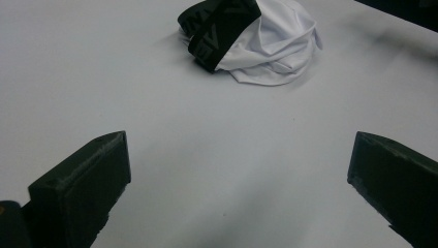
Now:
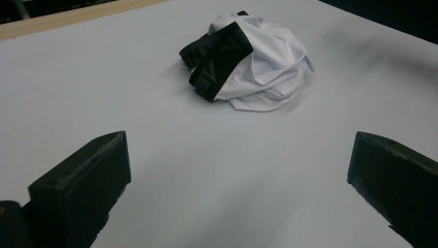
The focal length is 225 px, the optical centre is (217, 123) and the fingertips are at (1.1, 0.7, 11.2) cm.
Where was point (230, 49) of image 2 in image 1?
[236, 12]
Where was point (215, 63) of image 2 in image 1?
[218, 27]
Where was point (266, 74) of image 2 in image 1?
[272, 45]
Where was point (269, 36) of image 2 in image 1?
[278, 2]
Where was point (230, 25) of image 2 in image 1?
out of view
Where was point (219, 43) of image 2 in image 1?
[224, 6]
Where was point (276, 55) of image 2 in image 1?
[284, 23]
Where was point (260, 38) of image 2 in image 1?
[269, 5]
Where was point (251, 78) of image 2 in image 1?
[257, 47]
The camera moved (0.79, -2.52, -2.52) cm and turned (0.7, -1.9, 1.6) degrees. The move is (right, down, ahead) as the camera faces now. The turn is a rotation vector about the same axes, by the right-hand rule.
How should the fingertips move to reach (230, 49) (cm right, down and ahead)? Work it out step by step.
In image 1: (236, 12)
Lens distortion: small
With the camera's turn undone = (236, 12) rotated by (-0.7, 1.9, -1.6) degrees = (240, 14)
Disparity in y = 14 - 49 = -35 px
Pixels from centre = 14 - 123 = -109 px
Depth = (focal length * move down - pixels from centre * move ahead) / disparity = (225 * (-2.52) - (-109) * (-2.52)) / (-35) = (-567 - 274.68) / (-35) = -841.68 / (-35) = 24.0 cm
Right of the camera = (x - centre x) * depth / focal length = (230 - 217) * 24.0 / 225 = 1.4 cm
Down from the camera = (y - centre y) * depth / focal length = (49 - 123) * 24.0 / 225 = -7.9 cm
Offset = (right, down, depth) - fingertips = (1.4, -7.9, 24.0) - (1.1, 0.7, 11.2) = (0.3, -8.6, 12.8) cm
Between the fingers? no
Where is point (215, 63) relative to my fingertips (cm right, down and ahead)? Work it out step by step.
In image 1: (218, 27)
Lens distortion: small
With the camera's turn undone = (218, 27) rotated by (-0.7, 1.9, -1.6) degrees = (223, 30)
Disparity in y = 30 - 63 = -33 px
Pixels from centre = 30 - 123 = -93 px
Depth = (focal length * move down - pixels from centre * move ahead) / disparity = (225 * (-2.52) - (-93) * (-2.52)) / (-33) = (-567 - 234.36) / (-33) = -801.36 / (-33) = 24.3 cm
Right of the camera = (x - centre x) * depth / focal length = (215 - 217) * 24.3 / 225 = -0.2 cm
Down from the camera = (y - centre y) * depth / focal length = (63 - 123) * 24.3 / 225 = -6.5 cm
Offset = (right, down, depth) - fingertips = (-0.2, -6.5, 24.3) - (1.1, 0.7, 11.2) = (-1.3, -7.2, 13.1) cm
Between the fingers? no
